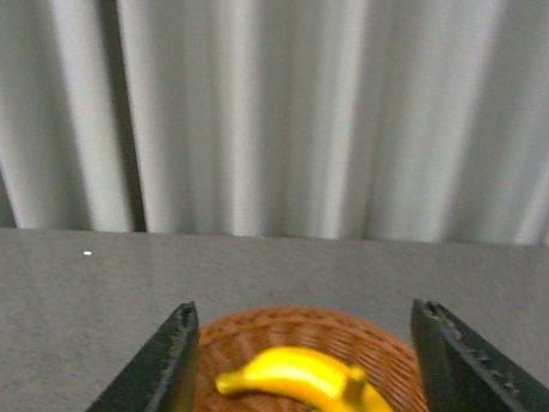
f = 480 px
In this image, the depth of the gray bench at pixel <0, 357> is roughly 17.0 in.
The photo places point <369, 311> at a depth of 20.1 in.
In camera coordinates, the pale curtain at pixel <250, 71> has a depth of 20.3 in.
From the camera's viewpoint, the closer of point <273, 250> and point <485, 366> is point <485, 366>.
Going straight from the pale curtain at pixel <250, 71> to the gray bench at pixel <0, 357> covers 15.0 in.
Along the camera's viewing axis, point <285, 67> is 21.1 in out.
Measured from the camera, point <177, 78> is 21.1 in away.
